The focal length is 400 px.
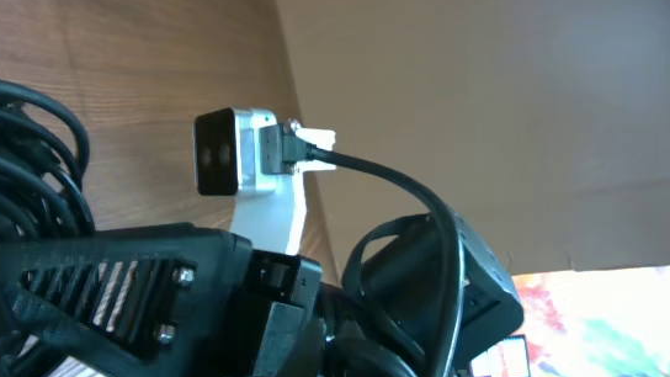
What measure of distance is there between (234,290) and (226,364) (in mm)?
27

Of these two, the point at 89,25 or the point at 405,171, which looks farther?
the point at 405,171

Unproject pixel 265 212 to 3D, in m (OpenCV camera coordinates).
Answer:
(-0.033, 0.011, 0.188)

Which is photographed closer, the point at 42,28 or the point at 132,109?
the point at 42,28

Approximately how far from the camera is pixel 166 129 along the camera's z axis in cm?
39.7

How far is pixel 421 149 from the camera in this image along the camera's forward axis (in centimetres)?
71.8

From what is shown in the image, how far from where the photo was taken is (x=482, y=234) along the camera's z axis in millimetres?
725

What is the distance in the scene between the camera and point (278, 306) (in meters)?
0.146

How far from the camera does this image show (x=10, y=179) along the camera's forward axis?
0.123m

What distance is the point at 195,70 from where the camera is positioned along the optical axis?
45.8 cm

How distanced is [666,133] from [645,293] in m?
1.986

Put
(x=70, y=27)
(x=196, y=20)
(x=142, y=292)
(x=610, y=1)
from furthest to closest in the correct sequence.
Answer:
(x=610, y=1) > (x=196, y=20) > (x=70, y=27) > (x=142, y=292)

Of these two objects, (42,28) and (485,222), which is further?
(485,222)

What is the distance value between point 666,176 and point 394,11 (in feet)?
1.679

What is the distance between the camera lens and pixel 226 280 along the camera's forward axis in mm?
152

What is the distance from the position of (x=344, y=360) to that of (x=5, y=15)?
0.326m

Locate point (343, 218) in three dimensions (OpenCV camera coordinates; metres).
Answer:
(0.016, 0.060, 0.787)

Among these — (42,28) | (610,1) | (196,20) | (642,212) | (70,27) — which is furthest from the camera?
(642,212)

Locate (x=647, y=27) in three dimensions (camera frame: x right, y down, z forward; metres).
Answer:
(0.460, -0.237, 0.585)

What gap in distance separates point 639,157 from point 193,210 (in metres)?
0.671

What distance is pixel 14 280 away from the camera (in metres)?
0.120

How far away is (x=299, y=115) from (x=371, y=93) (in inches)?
5.41

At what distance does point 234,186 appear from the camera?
18.2 centimetres
